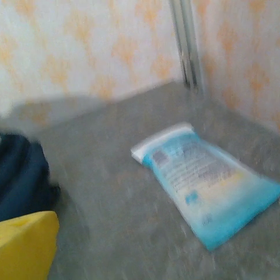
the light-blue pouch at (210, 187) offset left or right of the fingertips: 0.04 meters right
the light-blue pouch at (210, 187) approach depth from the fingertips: 0.13 meters
